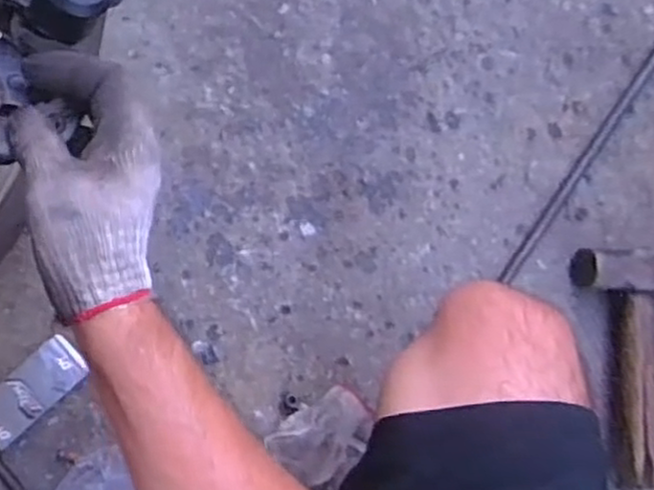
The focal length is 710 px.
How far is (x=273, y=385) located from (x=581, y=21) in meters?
0.58

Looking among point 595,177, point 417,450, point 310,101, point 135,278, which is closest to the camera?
point 135,278

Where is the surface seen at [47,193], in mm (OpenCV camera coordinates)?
(-135, -25, 323)

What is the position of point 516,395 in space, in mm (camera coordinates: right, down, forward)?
(132, 111, 563)

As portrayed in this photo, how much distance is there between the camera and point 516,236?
0.90 metres

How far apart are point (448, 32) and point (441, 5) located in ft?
0.11

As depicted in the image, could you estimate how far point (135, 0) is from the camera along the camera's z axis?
80.5 centimetres

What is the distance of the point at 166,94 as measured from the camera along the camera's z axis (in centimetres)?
79.6

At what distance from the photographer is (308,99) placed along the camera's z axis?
83.9cm

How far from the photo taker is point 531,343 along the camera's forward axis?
589mm

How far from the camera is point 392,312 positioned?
0.84m

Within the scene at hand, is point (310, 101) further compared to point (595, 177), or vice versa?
point (595, 177)

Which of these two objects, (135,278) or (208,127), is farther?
(208,127)

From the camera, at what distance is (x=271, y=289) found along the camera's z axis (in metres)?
0.81

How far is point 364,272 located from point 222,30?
12.84 inches

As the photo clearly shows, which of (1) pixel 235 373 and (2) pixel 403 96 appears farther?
(2) pixel 403 96

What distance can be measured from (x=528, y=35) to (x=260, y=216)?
40.2cm

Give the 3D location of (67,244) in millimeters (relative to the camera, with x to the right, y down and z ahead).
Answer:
(-126, 0, 328)

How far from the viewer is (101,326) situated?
0.34m

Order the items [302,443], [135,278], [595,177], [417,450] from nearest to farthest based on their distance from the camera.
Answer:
[135,278], [417,450], [302,443], [595,177]

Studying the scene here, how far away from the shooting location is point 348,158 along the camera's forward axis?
849mm

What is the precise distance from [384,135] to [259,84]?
157 mm

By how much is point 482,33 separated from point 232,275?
423mm
